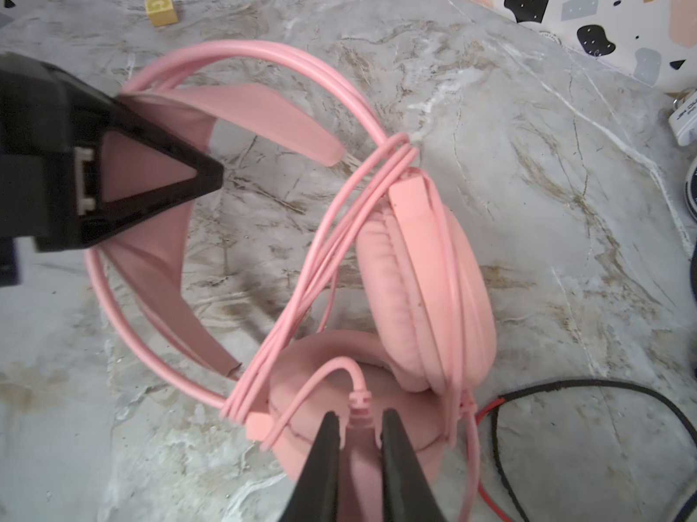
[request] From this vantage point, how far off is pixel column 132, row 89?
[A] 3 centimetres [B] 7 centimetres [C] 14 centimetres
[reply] C
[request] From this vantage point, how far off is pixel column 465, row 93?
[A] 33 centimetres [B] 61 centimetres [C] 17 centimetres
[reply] A
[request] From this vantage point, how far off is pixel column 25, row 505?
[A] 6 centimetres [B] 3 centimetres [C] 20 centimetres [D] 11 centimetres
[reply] C
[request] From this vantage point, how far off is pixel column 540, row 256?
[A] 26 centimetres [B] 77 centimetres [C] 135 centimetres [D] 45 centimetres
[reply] A
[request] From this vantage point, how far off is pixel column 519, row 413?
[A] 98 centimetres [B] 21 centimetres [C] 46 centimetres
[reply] B
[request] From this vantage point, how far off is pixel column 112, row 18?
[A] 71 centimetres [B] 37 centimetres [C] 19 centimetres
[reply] B
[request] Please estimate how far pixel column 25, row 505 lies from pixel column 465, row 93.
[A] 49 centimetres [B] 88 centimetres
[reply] A
